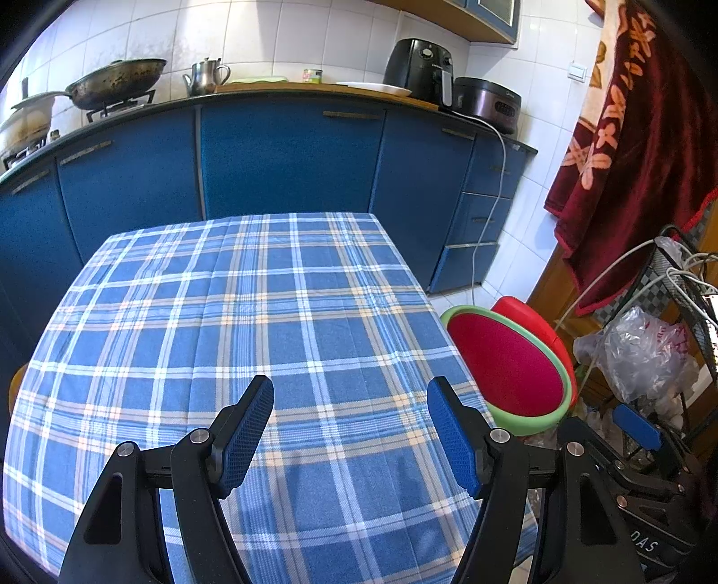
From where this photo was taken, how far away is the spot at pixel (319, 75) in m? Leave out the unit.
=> 0.791
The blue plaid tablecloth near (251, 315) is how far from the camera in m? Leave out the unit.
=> 0.293
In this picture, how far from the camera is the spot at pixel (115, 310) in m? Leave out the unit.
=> 0.261
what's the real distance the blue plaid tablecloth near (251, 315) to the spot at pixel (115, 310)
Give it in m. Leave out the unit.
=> 0.198
